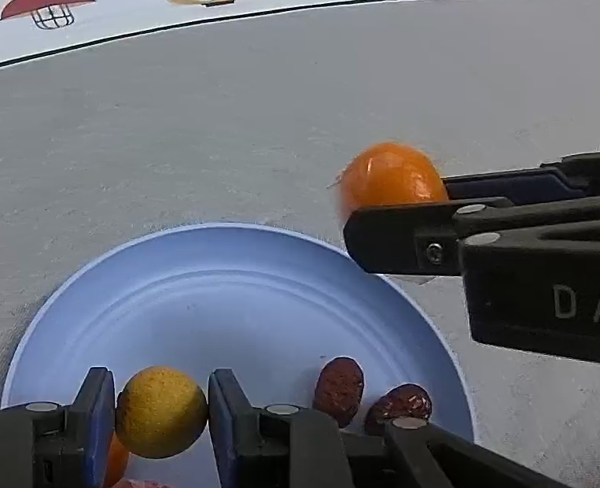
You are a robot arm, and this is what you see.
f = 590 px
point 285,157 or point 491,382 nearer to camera point 491,382
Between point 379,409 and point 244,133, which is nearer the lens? point 379,409
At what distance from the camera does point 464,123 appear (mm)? 451
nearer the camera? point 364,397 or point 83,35 point 364,397
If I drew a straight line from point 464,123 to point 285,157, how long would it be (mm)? 170
